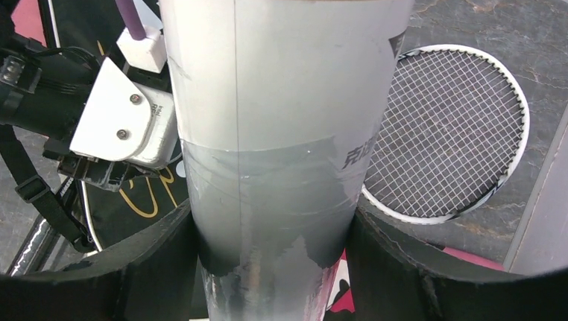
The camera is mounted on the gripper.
[request] The tube seen at 283,100 — depth (centimeters)? Digits only.
[reply] 7.6
[request] Along the viewing direction, how far away is the spot at pixel 377,178 (centimeters)? Digits only.
[reply] 37.0
[request] Who's closer to the camera, the spot at pixel 142,15 or the spot at pixel 386,49?
[reply] spot at pixel 386,49
[request] Let me check the distance from the spot at pixel 386,49 to the tube seen at 283,100. Give it in centimeters. Digits only.
[reply] 2.9
[request] Depth reading at the spot at pixel 269,308 (centimeters)? Digits only.
[reply] 12.0
[request] From the camera's point of view, which is nearer: the spot at pixel 343,7 or the spot at pixel 275,188?
[reply] spot at pixel 343,7
